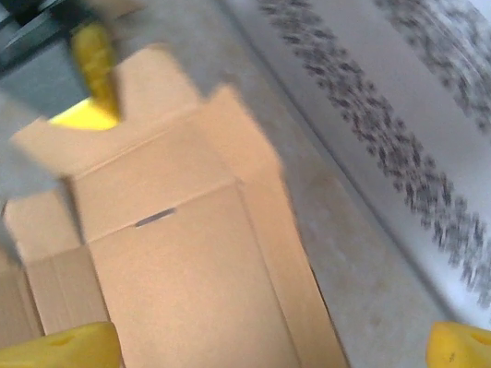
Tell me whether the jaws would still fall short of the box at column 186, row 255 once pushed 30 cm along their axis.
no
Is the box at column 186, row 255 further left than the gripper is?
yes
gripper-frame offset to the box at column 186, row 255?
6.2 cm to the left, 7.7 cm down and 15.4 cm forward
